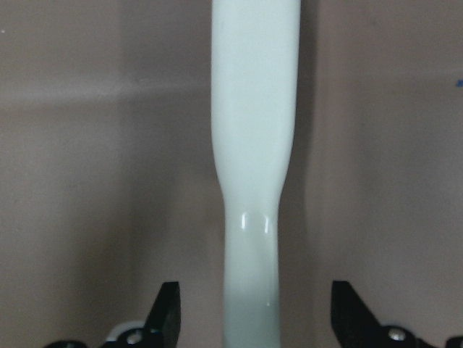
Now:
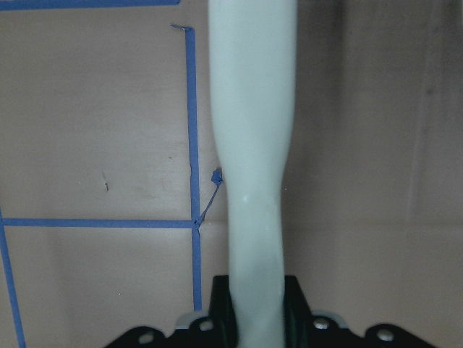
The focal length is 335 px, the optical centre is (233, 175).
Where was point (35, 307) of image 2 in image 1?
out of view
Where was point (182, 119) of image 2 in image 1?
out of view
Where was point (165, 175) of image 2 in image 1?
out of view
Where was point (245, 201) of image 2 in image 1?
moved
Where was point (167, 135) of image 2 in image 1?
out of view
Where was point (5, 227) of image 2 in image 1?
out of view
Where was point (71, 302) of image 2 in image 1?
out of view
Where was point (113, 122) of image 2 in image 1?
out of view
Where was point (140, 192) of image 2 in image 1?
out of view
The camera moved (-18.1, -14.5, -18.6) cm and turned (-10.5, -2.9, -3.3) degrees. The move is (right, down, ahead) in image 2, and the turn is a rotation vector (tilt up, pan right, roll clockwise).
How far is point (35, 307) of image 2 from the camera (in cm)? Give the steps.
In image 1: out of view, so can't triangulate
Estimated depth ≈ 42.9 cm
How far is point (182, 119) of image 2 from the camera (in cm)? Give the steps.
In image 1: out of view, so can't triangulate
Estimated depth ≈ 36.4 cm
